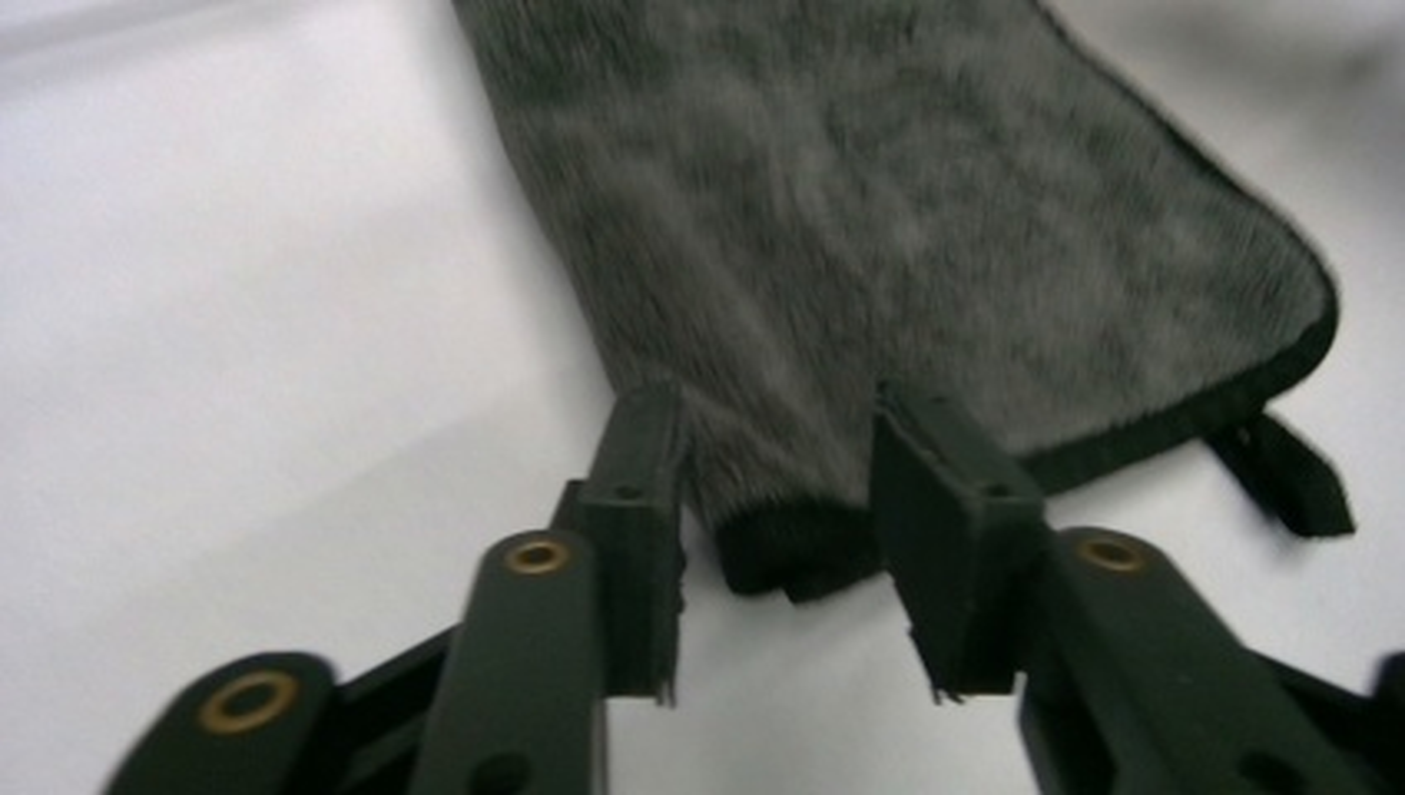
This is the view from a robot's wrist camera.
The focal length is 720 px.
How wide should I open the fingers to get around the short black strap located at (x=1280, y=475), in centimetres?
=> approximately 1.7 cm
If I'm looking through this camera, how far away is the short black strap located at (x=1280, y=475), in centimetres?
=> approximately 15.1 cm
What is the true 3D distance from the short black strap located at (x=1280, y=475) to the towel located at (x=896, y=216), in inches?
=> approximately 3.9 in
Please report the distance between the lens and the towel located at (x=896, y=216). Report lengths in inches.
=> approximately 6.4 in
